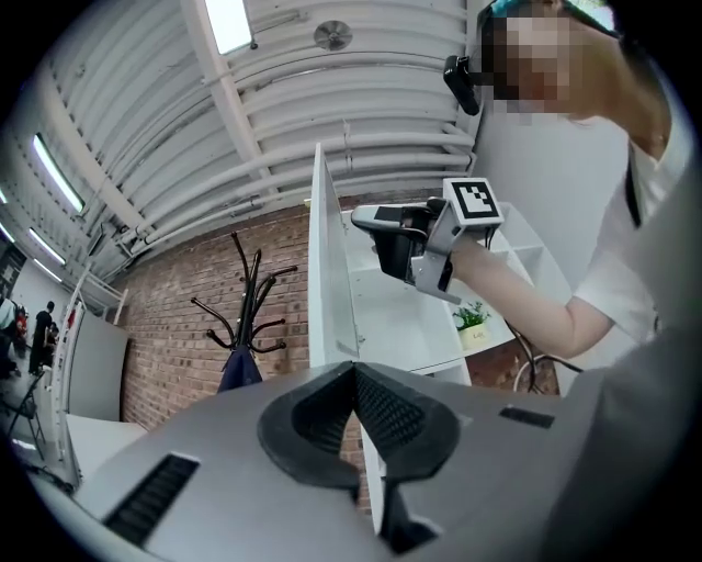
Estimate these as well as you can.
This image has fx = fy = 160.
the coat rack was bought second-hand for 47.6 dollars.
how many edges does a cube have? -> a cube has 12 edges.
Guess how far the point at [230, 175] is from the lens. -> Roughly 95.9 cm.
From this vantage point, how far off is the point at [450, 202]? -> Roughly 15.8 cm.
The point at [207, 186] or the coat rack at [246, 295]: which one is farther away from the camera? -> The point at [207, 186].
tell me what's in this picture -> a fisheye view past a dark gripper shows a person with a device strapped on their arm beside white shelves, with a coat rack against a brick wall under a white ceiling.
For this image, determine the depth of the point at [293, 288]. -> Roughly 91.3 cm.
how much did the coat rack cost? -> the coat rack cost 47.6 dollars.
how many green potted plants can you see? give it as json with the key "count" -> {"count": 1}
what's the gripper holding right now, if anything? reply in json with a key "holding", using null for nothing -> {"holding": null}
